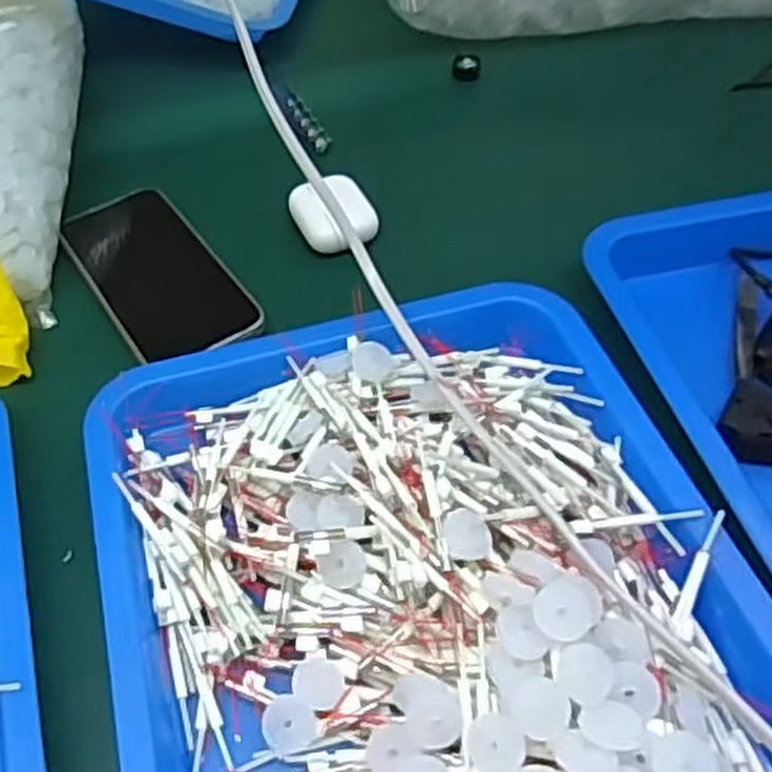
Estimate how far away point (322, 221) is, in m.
0.522
